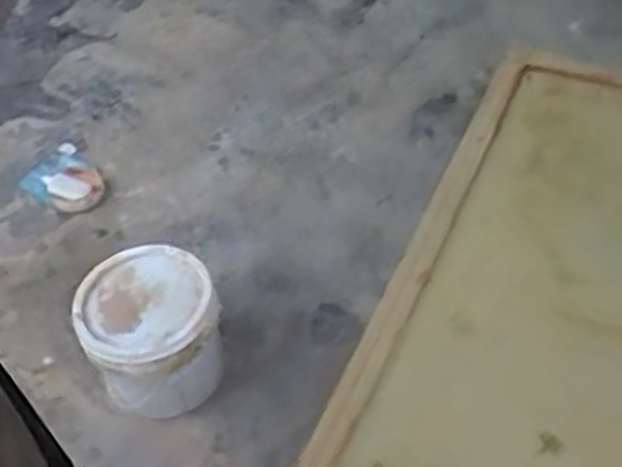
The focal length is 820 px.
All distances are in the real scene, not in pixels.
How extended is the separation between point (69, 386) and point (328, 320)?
1.309 ft

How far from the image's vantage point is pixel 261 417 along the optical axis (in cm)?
123.5

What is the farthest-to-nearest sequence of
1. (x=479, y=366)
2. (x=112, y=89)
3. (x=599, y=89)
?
(x=112, y=89) → (x=599, y=89) → (x=479, y=366)

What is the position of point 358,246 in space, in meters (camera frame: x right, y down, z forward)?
(0.075, 0.020, 1.310)

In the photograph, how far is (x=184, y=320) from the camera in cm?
108.5

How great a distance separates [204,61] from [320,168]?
1.353 ft

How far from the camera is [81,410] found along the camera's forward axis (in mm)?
1194

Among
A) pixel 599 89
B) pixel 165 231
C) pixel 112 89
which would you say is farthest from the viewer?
pixel 112 89

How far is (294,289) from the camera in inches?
51.47

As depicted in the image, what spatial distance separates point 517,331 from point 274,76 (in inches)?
36.90

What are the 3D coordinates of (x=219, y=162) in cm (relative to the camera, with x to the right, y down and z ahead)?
(-16.8, -13.0, 150.3)

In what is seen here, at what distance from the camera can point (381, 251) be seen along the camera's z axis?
1.301 meters

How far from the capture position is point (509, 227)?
108.8cm

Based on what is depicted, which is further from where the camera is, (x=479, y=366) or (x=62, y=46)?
(x=62, y=46)

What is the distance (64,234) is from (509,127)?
78.4 cm

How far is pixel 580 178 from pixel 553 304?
31.5 centimetres

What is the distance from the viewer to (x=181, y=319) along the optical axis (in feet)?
3.576

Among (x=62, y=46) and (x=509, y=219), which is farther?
(x=62, y=46)

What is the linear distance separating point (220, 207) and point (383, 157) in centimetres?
30.9

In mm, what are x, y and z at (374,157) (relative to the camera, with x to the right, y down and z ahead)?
(115, -138, 1484)

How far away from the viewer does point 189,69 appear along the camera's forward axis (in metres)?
1.695

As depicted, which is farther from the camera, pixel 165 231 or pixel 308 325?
pixel 165 231

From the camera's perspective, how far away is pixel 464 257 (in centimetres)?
113.0
